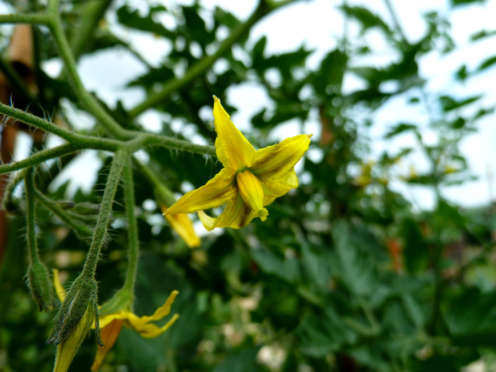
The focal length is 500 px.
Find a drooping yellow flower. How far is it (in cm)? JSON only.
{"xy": [243, 177], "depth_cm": 7.4}
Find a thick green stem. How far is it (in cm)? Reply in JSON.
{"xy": [130, 228], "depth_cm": 8.4}
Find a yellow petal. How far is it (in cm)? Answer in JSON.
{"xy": [230, 141], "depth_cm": 6.9}
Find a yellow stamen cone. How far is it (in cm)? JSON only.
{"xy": [252, 193], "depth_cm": 7.2}
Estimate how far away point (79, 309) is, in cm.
7.0
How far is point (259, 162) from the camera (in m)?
0.074
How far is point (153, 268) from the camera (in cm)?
12.1
